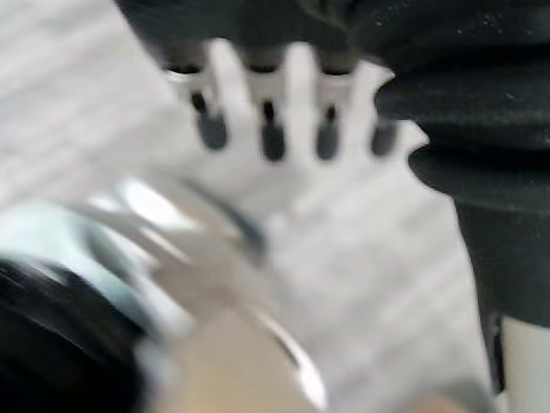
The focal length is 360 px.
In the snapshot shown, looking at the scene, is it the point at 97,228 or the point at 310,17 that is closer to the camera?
the point at 310,17

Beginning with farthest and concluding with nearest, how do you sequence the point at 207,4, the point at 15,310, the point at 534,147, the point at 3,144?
the point at 3,144 > the point at 15,310 > the point at 207,4 > the point at 534,147

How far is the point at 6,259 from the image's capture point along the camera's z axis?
147mm

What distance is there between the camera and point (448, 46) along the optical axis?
0.207 feet

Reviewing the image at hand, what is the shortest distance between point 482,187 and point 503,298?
0.088 feet

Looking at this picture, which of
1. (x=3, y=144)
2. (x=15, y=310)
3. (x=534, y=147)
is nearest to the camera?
(x=534, y=147)

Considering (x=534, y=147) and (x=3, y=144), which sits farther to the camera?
(x=3, y=144)

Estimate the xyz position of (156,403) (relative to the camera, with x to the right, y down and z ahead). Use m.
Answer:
(-0.039, 0.065, 0.118)

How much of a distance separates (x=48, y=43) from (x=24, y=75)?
0.188 ft

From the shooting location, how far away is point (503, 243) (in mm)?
70

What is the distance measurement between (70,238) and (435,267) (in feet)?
2.02

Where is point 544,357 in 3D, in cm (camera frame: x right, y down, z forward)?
(5.5, 3.1, 7.1)

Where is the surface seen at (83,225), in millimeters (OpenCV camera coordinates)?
(-83, 8, 162)

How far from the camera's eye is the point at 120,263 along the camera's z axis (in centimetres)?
15.5

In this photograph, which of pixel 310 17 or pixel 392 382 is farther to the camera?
pixel 392 382

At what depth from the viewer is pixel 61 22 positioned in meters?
0.56

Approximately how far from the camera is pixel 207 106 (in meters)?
0.15

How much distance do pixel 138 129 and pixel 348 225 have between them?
367mm

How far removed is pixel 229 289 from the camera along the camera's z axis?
168mm

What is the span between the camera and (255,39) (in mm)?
109

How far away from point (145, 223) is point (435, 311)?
604mm

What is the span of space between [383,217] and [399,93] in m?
0.58

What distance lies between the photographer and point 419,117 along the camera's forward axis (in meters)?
0.07
